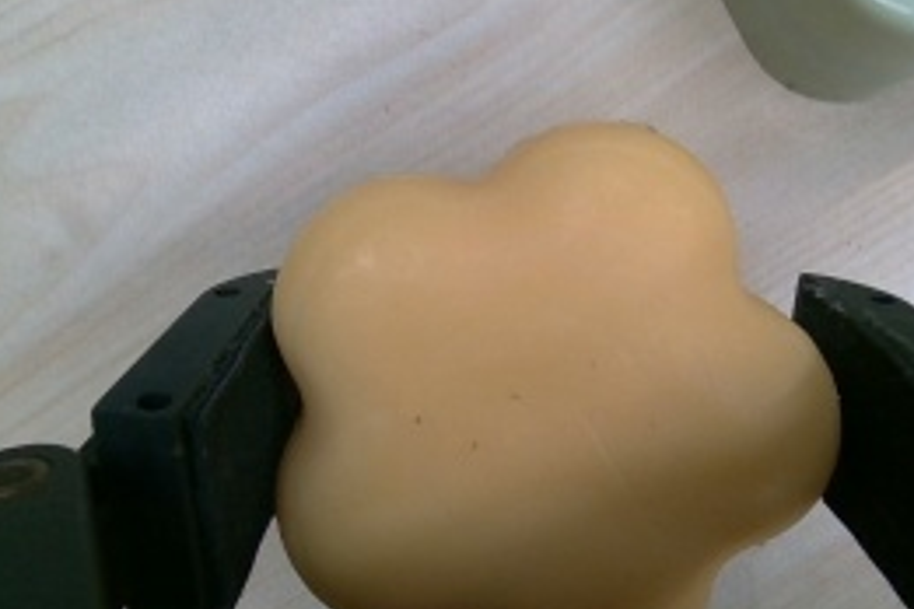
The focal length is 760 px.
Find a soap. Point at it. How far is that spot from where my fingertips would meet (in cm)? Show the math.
Where the fingertips would meet: pixel (562, 369), depth: about 11.2 cm
Soap: pixel (569, 428), depth: about 7.9 cm
Ahead = object depth - fingertip depth = 7.9 - 11.2 = -3.3 cm
Right of the fingertips: about -0.3 cm
Down from the fingertips: about 0.4 cm
Total distance = sqrt(ahead^2 + right^2 + down^2) = sqrt((-3.3)^2 + (-0.3)^2 + 0.4^2) = 3.3 cm
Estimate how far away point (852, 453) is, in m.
0.09
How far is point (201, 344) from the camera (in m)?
0.08
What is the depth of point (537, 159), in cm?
8.3
